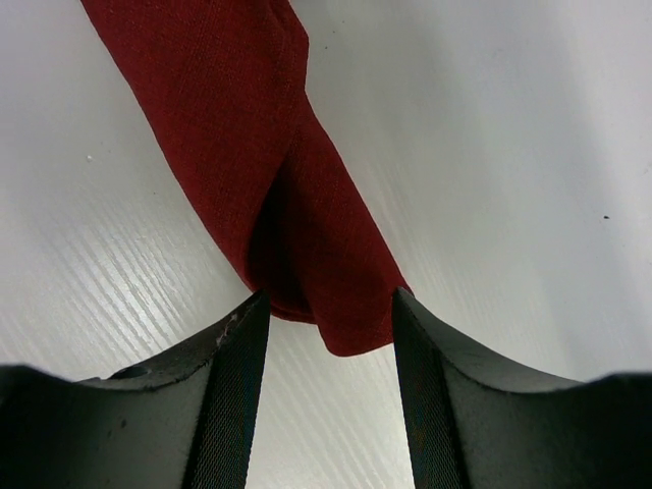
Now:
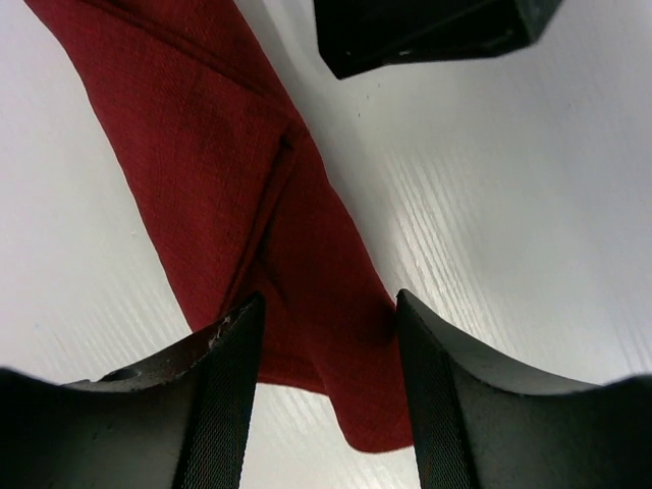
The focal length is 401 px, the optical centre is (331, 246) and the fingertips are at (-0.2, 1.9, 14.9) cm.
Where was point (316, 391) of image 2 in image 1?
[306, 322]
